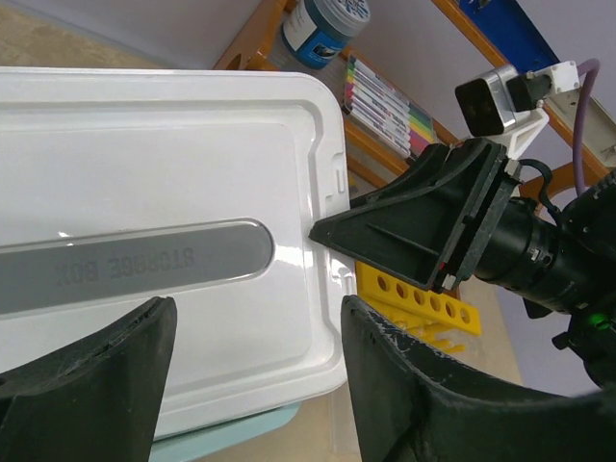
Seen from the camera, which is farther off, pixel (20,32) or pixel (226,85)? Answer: Pixel (20,32).
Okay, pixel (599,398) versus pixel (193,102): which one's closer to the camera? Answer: Pixel (599,398).
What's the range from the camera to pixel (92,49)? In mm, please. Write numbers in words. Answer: Four hundred fifty-seven millimetres.
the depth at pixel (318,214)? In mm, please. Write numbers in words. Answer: Two hundred seventy-one millimetres.
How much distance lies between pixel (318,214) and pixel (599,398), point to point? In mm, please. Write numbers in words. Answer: Two hundred thirty-six millimetres.
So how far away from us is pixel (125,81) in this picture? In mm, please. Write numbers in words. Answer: Two hundred seventeen millimetres.
